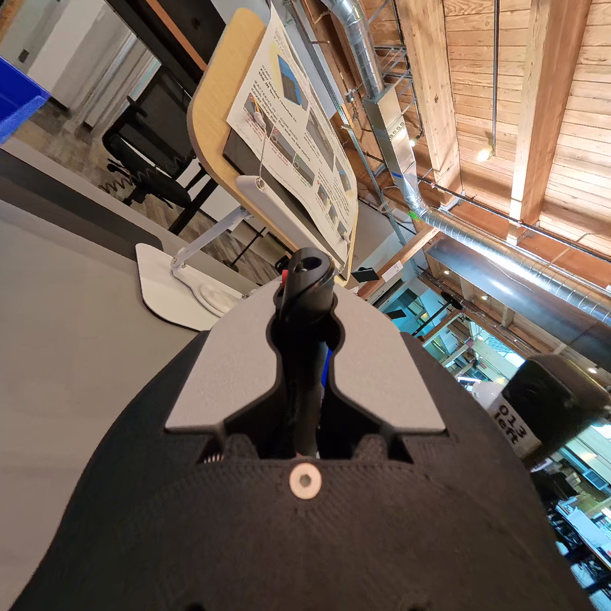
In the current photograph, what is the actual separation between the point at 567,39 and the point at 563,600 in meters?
3.295

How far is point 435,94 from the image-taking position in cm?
301.6

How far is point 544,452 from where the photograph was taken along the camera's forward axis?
178mm

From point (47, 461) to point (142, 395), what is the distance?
0.393ft

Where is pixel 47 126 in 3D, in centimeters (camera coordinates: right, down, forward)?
(-240.2, -167.2, 239.1)

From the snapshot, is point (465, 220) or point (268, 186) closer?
point (268, 186)

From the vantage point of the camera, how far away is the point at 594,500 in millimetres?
4522

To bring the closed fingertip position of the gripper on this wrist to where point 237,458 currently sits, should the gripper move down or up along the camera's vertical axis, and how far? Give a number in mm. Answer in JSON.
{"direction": "down", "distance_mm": 44}

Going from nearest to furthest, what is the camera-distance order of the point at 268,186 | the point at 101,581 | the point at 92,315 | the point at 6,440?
1. the point at 101,581
2. the point at 6,440
3. the point at 92,315
4. the point at 268,186

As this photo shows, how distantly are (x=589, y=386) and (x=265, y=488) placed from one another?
20.7 centimetres

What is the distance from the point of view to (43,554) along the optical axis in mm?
109

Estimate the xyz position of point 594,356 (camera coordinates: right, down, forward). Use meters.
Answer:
(3.562, 0.633, 3.159)

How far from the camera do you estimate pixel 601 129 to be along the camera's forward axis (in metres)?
2.268

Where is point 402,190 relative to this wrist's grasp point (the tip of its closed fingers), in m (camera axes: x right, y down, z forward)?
(1.612, -1.910, 4.124)

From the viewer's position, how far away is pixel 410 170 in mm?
3884

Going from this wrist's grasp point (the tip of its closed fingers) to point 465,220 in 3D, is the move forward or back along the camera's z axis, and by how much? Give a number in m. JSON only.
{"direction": "forward", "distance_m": 4.071}

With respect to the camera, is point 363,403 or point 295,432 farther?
point 295,432

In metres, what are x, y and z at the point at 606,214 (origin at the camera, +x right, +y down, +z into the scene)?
(3.325, -1.011, 2.833)

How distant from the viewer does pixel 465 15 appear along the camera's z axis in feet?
7.869

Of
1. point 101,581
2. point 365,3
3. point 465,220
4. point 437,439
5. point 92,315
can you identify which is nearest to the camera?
point 101,581

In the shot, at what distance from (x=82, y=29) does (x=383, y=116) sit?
3105mm

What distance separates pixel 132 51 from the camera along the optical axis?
9.524ft

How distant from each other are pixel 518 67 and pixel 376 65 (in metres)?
1.337

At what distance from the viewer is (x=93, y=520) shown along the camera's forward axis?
0.156 ft

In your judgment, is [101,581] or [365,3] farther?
[365,3]

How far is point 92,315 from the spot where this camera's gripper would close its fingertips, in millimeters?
197

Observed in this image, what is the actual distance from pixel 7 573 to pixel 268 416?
131 millimetres
